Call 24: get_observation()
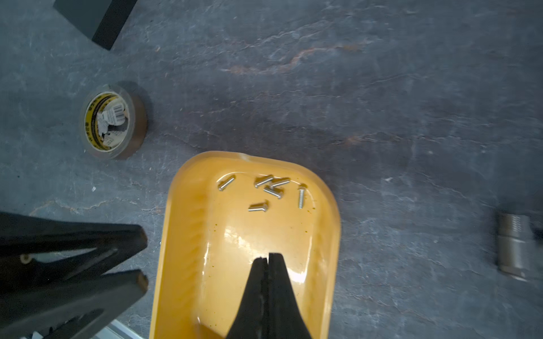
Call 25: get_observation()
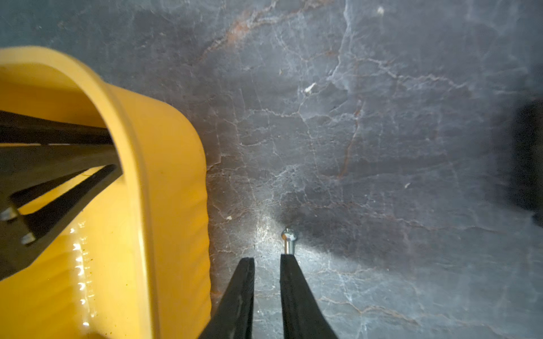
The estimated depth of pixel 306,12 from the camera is 10.7 centimeters.
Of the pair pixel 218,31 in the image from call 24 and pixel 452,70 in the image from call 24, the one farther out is pixel 218,31 in the image from call 24.
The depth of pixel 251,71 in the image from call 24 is 24.5 centimeters.
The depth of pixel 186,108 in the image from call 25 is 13.3 centimeters.
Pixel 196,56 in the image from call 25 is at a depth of 12.7 centimeters.
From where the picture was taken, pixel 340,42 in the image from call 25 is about 10.5 centimeters away.
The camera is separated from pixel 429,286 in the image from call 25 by 10.9 centimeters.
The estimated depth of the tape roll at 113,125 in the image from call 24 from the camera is 28.3 centimeters.
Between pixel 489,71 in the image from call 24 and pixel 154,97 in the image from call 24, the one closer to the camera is pixel 489,71 in the image from call 24.
